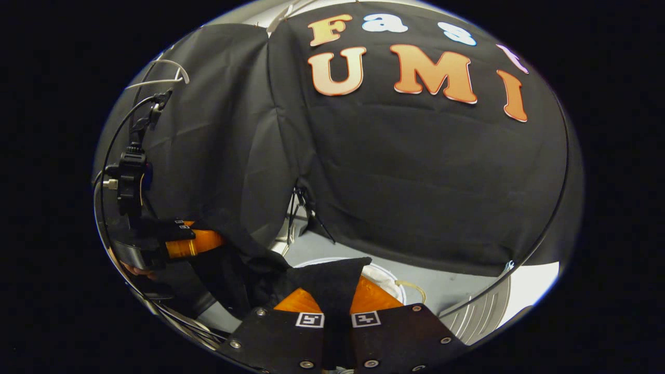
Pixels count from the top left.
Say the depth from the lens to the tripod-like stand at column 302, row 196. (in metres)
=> Looks like 1.066m.
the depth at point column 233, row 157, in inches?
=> 31.9in or so.
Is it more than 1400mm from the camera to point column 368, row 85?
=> no
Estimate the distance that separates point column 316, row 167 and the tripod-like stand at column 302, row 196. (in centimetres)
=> approx 23.4cm
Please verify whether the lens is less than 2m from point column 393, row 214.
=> yes
